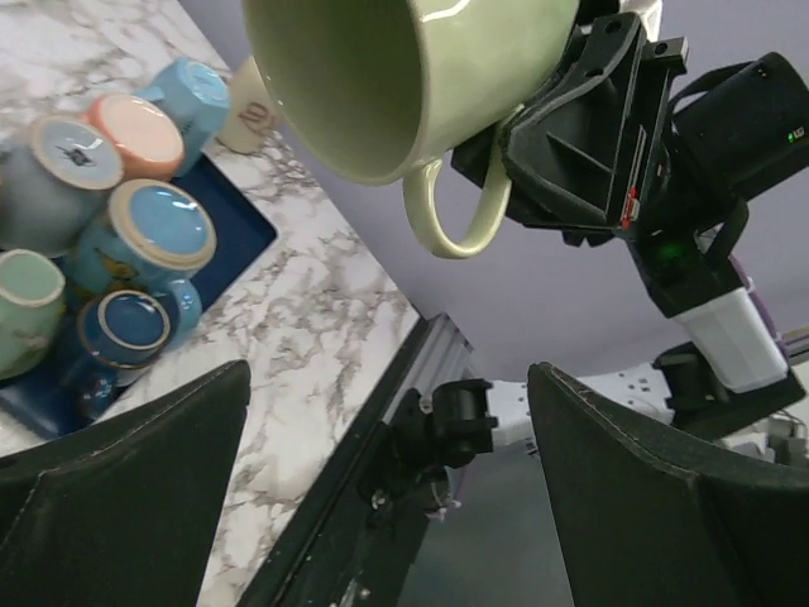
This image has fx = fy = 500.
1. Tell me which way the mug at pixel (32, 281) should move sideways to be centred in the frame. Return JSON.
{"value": "right"}
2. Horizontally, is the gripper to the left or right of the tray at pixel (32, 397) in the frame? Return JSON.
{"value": "right"}
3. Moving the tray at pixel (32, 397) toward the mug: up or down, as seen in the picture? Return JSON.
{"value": "up"}
